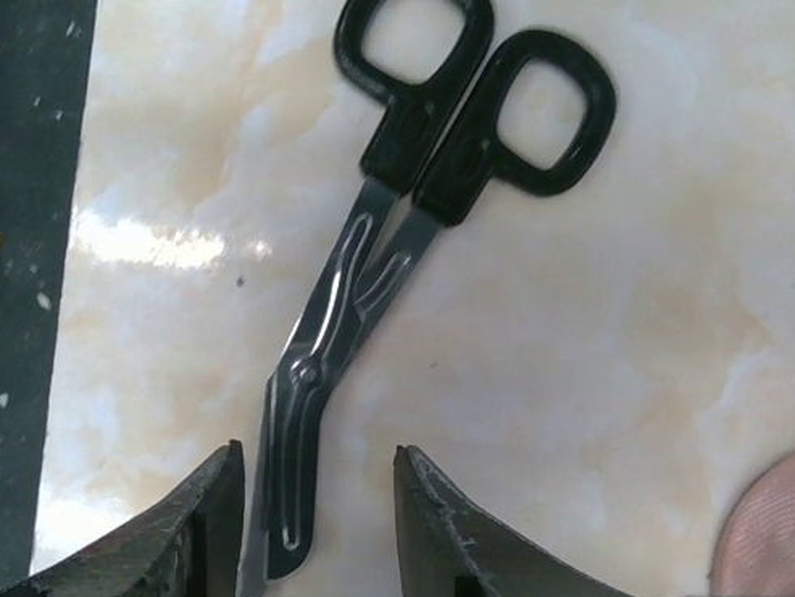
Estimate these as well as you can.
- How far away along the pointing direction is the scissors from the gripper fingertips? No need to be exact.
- 2 inches.
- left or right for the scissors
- Right.
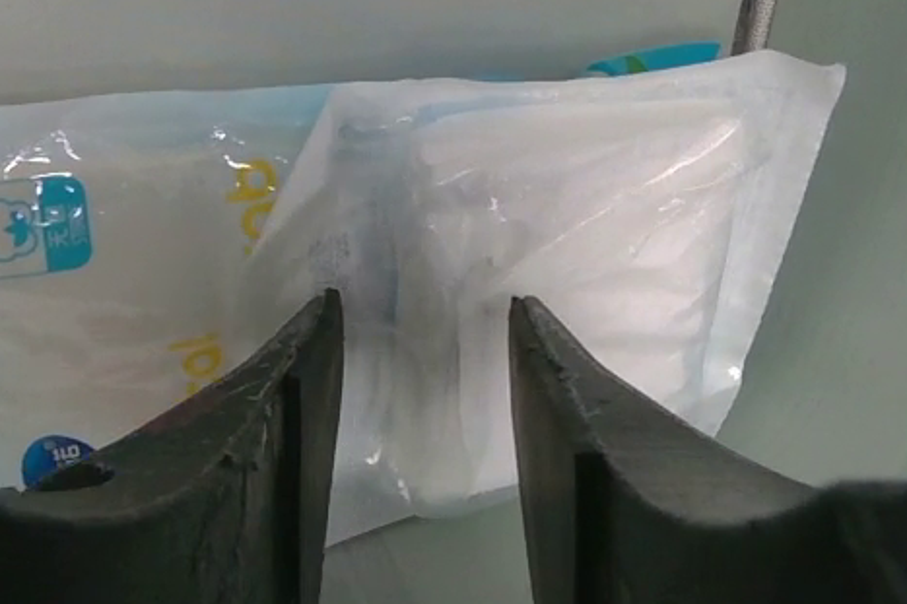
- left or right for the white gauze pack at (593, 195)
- Right.
